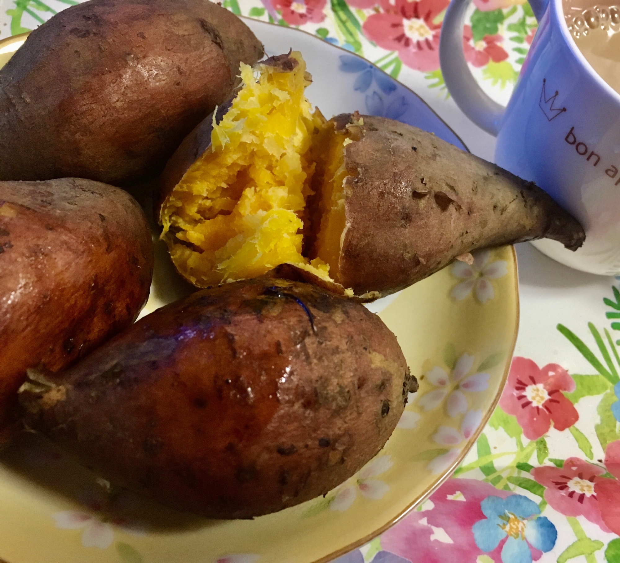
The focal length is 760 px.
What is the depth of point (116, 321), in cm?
24.0
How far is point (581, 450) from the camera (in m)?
0.29
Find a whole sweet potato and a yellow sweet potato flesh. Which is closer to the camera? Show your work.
Whole sweet potato: at (230, 398), depth ≈ 21.1 cm
Yellow sweet potato flesh: at (255, 186), depth ≈ 25.7 cm
Compare the depths: 21.1 < 25.7
Closer to the camera: whole sweet potato
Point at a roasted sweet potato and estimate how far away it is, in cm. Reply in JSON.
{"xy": [335, 195], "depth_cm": 25.1}
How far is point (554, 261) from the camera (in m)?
0.33
